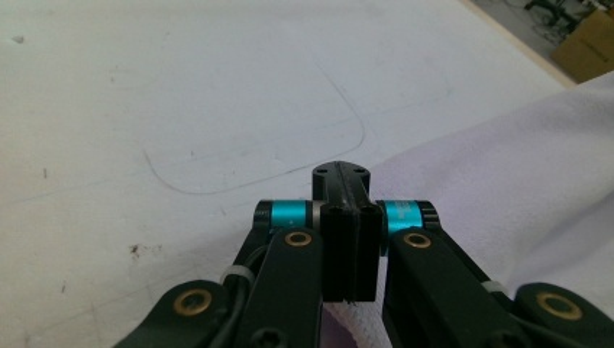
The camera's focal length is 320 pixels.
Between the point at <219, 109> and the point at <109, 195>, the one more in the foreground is the point at <109, 195>.
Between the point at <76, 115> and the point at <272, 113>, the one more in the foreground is the point at <76, 115>.
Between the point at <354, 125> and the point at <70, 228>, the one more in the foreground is the point at <70, 228>.
